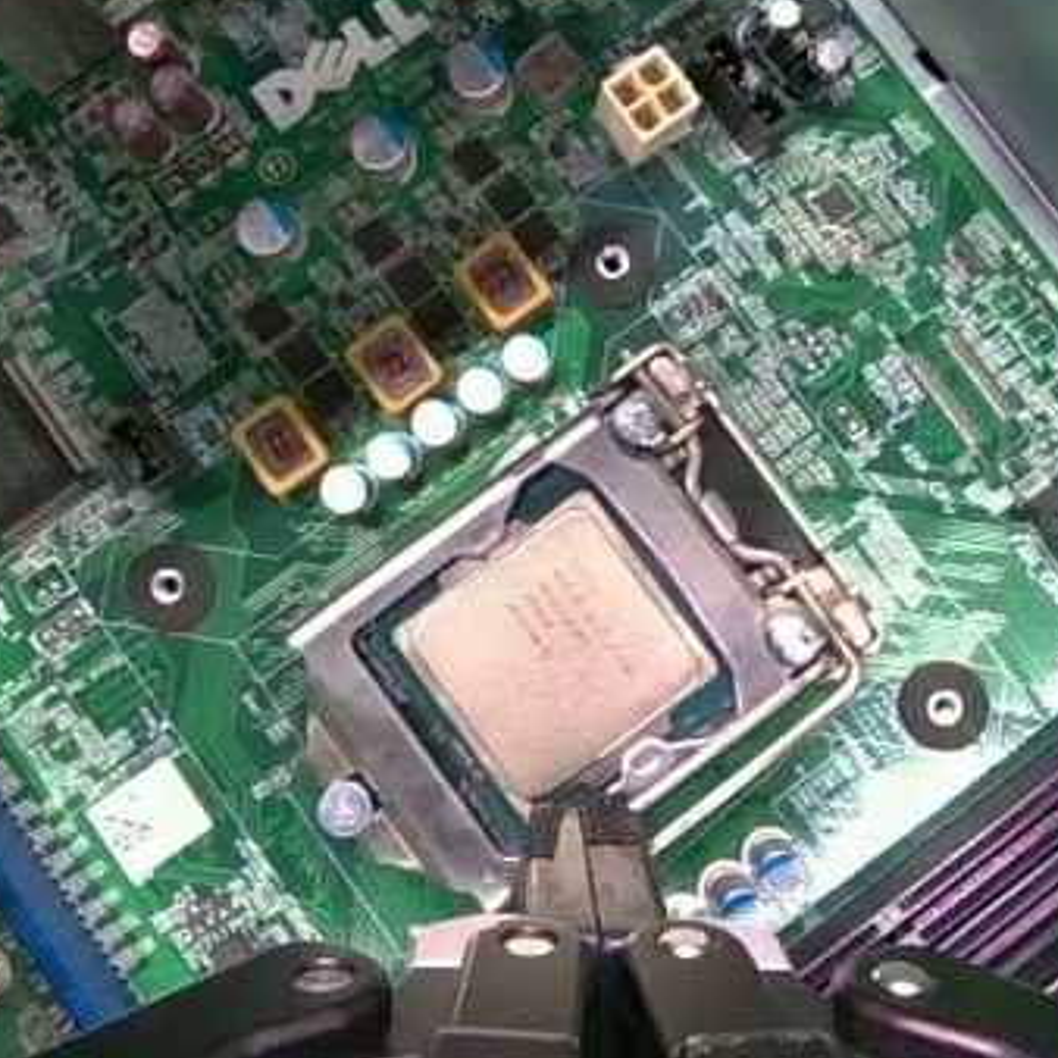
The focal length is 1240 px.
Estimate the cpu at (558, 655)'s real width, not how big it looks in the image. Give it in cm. About 3 cm, judging by the image.
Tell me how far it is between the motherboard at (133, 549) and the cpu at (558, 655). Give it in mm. Close to 60 mm.
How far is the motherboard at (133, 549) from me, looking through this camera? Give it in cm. The depth is 17 cm.
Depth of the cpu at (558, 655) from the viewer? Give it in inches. Estimated at 6 in.
